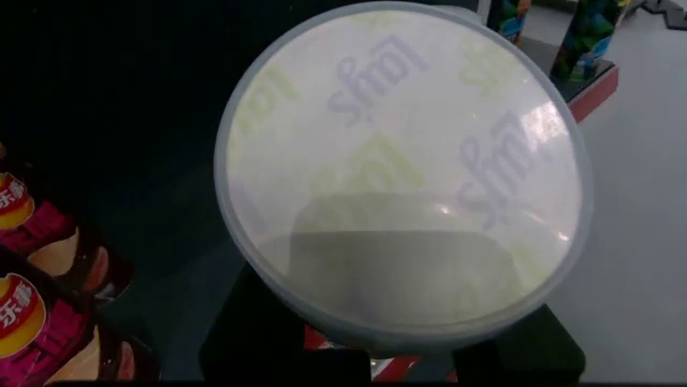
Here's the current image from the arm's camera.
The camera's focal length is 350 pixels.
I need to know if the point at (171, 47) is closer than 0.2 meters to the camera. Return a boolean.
false

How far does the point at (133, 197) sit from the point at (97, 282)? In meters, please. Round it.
approximately 0.16 meters

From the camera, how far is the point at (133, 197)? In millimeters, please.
approximately 479 millimeters

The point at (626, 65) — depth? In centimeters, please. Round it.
approximately 64 centimeters

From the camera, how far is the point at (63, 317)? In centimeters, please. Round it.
approximately 22 centimeters

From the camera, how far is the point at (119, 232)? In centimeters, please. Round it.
approximately 45 centimeters

